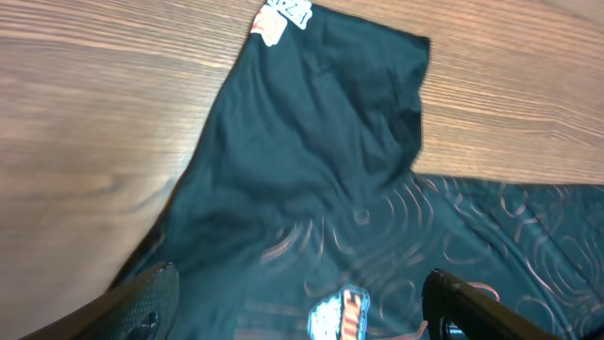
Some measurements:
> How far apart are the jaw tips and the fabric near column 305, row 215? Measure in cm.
17.0 cm
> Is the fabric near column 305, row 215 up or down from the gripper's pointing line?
down
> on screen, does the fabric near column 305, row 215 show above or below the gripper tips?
above
